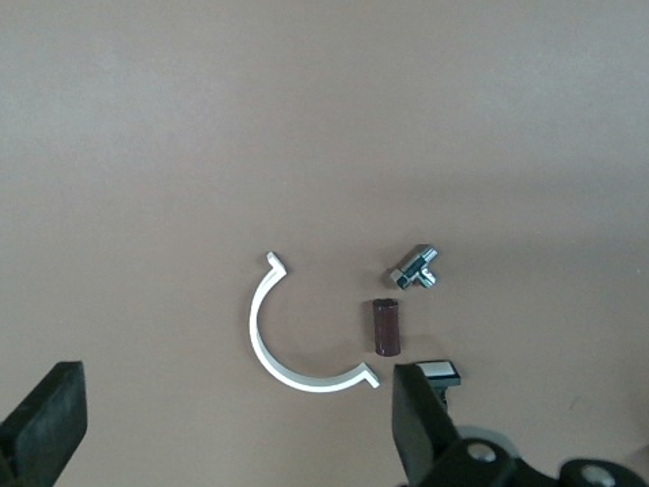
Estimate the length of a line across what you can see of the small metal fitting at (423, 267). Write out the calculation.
Actual span ≈ 5.5 cm
Opposite edges: (403, 288), (438, 253)
Apparent span = √((438 − 403)² + (288 − 253)²) = 49 px
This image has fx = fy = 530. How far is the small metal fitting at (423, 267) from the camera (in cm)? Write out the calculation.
Distance from the camera = focal length × actual span / apparent span = 530 × 5.5 / 49 = 59.5 cm
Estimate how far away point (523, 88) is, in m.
0.591
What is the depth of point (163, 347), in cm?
63.3
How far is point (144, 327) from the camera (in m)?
0.630
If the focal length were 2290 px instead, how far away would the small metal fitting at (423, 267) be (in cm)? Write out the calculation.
Distance from the camera = focal length × actual span / apparent span = 2290 × 5.5 / 49 = 257.0 cm
